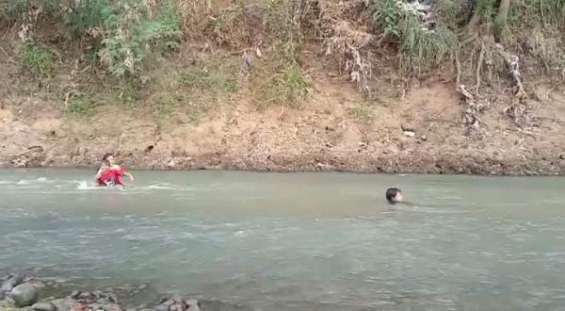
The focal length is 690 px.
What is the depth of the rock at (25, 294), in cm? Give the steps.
Edges: (9, 294), (38, 294)
Physical span ≈ 26.0 cm
Span in the image = 38 - 9 = 29 px
Depth = focal length × physical span / span in the image = 690 × 26.0 / 29 = 618.6 cm
